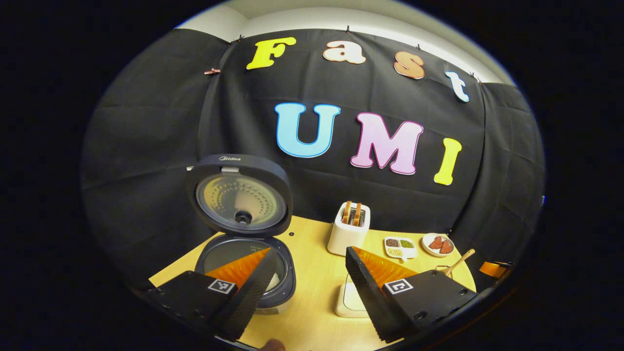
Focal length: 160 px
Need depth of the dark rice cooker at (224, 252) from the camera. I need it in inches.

Its depth is about 12 in.

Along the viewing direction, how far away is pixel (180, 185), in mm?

I'd say 670 mm.

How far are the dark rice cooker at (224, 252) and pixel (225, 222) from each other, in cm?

Somewhere around 10 cm.

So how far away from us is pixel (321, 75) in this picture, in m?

I'd estimate 0.63 m.

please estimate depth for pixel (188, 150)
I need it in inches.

It's roughly 28 in from the lens.

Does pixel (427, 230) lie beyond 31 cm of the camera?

Yes

